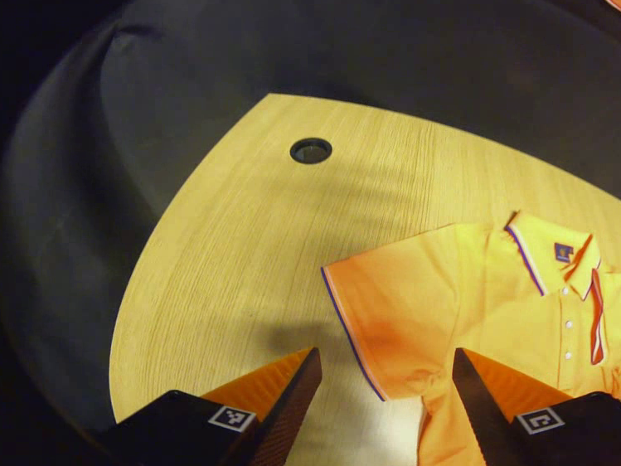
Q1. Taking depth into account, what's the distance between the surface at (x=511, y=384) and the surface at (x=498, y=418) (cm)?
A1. Around 2.9 cm.

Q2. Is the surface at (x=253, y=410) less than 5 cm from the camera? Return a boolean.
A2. false

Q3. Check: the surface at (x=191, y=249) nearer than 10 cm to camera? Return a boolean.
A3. false

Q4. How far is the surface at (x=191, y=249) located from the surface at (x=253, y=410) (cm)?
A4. 20.9 cm

